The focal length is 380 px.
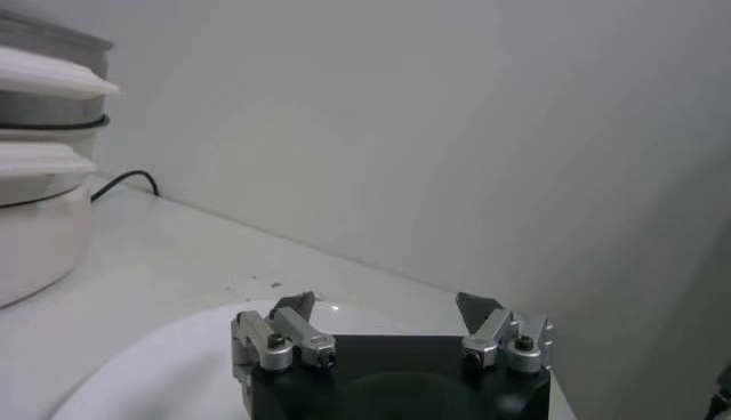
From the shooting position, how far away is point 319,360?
0.144m

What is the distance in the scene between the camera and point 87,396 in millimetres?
212

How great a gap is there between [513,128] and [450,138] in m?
0.086

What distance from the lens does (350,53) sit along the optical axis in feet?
1.772

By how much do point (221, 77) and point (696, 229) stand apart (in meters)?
0.722

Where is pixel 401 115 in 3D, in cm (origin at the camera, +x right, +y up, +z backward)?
(4.6, 14.2, -54.5)

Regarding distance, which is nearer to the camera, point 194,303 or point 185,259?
point 194,303

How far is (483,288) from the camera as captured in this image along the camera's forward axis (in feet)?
1.907

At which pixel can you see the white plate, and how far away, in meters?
[150,366], 0.251 meters

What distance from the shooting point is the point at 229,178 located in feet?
2.004

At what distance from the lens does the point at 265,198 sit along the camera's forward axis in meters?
0.607

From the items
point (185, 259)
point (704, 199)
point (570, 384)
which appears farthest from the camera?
point (570, 384)

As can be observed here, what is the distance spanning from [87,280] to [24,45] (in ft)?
0.704

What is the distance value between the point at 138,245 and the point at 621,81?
0.645m

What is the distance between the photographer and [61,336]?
11.27 inches

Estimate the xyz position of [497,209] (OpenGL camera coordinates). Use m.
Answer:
(0.186, 0.007, -0.552)

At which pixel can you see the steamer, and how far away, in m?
[34, 172], 0.247 m

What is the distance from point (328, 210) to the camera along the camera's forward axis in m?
0.594
